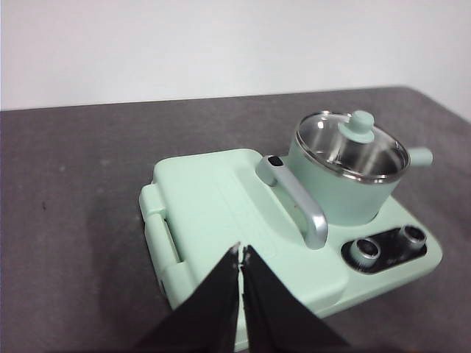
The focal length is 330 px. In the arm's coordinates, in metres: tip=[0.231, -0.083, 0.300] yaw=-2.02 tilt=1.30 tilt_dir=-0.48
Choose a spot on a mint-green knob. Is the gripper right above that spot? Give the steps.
Mint-green knob: pixel (357, 129)
Going straight down, the gripper lands: below the picture
Error right in the picture ≈ 0.164 m
Error up in the picture ≈ 0.310 m
Picture right, in the arm's axes = (cos(yaw), sin(yaw)) = (cos(-2.02), sin(-2.02)) = (-0.434, -0.901)
Picture up, in the arm's axes = (-sin(yaw), cos(yaw)) = (0.901, -0.434)
Move = error right × picture right + error up × picture up = 0.164 × (-0.434, -0.901) + 0.310 × (0.901, -0.434) = (0.208, -0.282) m
New position = tip + move = (0.231, -0.083) + (0.208, -0.282) = (0.439, -0.365) m
Length of the move = √(0.208² + (-0.282)²) = 0.350 m
Lined up (within 0.02 m)? 0.350 ≥ 0.02, so no
